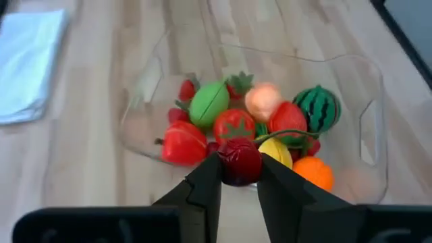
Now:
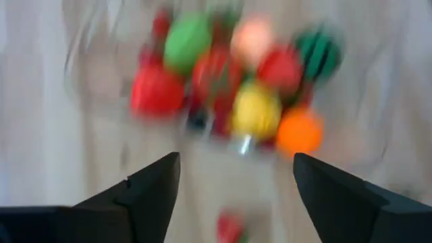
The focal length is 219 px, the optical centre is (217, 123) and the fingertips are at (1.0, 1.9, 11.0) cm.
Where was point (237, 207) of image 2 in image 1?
out of view
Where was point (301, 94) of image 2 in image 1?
[309, 142]
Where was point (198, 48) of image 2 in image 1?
[217, 108]
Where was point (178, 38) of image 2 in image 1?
[201, 101]
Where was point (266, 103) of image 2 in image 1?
[280, 149]
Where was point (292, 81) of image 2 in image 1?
[300, 129]
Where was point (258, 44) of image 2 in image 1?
[267, 102]
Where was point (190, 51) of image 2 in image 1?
[211, 110]
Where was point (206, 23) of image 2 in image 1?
[223, 90]
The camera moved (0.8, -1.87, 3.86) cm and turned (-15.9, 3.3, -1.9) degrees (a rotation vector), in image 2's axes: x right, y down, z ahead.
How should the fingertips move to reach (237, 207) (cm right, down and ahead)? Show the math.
In image 1: out of view, so can't triangulate
Depth ≈ 25.3 cm
Right of the camera = (x - centre x) * depth / focal length = (237 - 217) * 25.3 / 219 = 2.3 cm
Down from the camera = (y - centre y) * depth / focal length = (207 - 123) * 25.3 / 219 = 9.7 cm
Offset = (right, down, depth) - fingertips = (2.3, 9.7, 25.3) - (1.0, 1.9, 11.0) = (1.3, 7.8, 14.3) cm
Between the fingers? no
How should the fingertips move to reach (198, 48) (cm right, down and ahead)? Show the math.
In image 1: (217, 108)
Lens distortion: small
Corrected for the turn = (217, 108) rotated by (15.9, -3.3, 1.9) degrees = (205, 44)
Shift in x = 205 - 198 = 7 px, too small to triangulate
Depth ≈ 23.7 cm
Right of the camera = (x - centre x) * depth / focal length = (198 - 217) * 23.7 / 219 = -2.1 cm
Down from the camera = (y - centre y) * depth / focal length = (48 - 123) * 23.7 / 219 = -8.1 cm
Offset = (right, down, depth) - fingertips = (-2.1, -8.1, 23.7) - (1.0, 1.9, 11.0) = (-3.1, -10.0, 12.7) cm
Between the fingers? no
